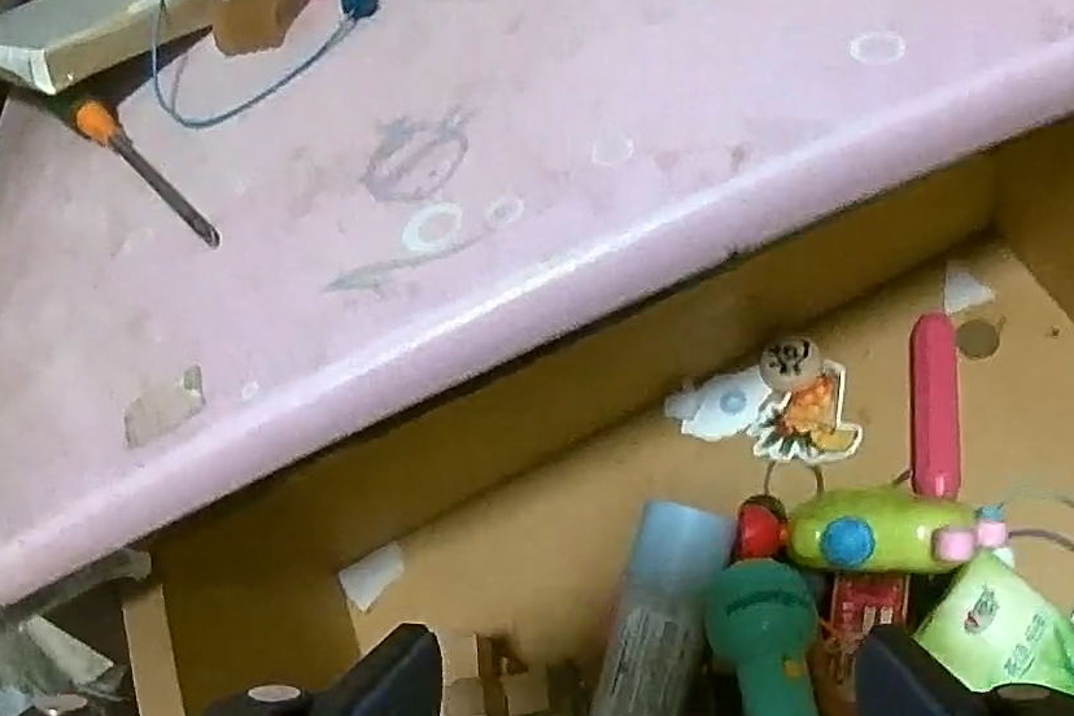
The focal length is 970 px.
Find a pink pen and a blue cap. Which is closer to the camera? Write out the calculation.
Pink pen: pixel (933, 402), depth ≈ 37.5 cm
Blue cap: pixel (679, 550), depth ≈ 32.7 cm
Compare the depths: 32.7 < 37.5
Closer: blue cap
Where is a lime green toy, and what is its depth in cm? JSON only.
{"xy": [867, 531], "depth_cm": 29.6}
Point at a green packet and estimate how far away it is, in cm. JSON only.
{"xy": [1017, 637], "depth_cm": 28.9}
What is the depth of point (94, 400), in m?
0.23
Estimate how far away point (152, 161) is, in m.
0.30
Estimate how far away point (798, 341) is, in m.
0.41
